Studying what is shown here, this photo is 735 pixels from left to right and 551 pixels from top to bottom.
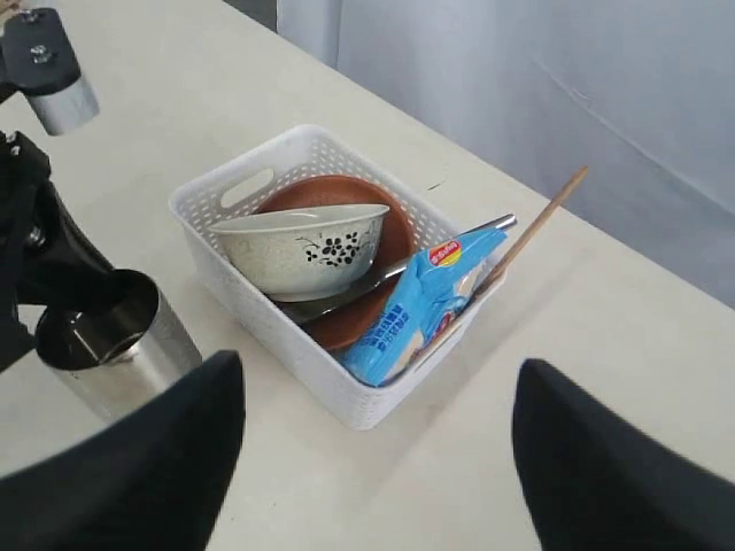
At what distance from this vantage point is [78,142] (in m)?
0.555

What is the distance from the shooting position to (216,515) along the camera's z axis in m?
0.106

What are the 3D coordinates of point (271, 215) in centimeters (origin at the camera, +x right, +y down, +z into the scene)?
(-6.6, -2.7, 39.4)

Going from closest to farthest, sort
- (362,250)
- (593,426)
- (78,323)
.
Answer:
(593,426) → (78,323) → (362,250)

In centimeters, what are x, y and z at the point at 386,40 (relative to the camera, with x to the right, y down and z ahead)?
(3.3, -36.0, 95.7)

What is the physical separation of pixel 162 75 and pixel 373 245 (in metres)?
0.378

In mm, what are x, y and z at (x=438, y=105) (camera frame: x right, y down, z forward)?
(121, -255, 965)

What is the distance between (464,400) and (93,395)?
0.256 metres

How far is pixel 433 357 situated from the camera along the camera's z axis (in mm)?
401

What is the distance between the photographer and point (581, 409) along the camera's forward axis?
94mm

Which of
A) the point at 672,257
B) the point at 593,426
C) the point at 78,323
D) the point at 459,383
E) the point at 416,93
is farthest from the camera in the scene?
the point at 416,93

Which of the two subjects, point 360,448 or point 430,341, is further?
point 360,448

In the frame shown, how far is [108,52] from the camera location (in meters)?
0.649

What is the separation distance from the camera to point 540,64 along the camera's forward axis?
2.636ft

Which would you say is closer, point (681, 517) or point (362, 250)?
point (681, 517)

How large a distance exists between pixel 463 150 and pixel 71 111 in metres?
0.436

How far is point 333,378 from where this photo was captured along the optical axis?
35.3cm

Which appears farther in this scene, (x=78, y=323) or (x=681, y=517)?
(x=78, y=323)

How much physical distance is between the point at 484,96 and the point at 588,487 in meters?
0.875

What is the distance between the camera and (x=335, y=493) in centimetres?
38.1

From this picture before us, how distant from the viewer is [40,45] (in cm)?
24.0

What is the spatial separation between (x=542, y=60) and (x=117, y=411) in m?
0.710

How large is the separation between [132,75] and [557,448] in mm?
648
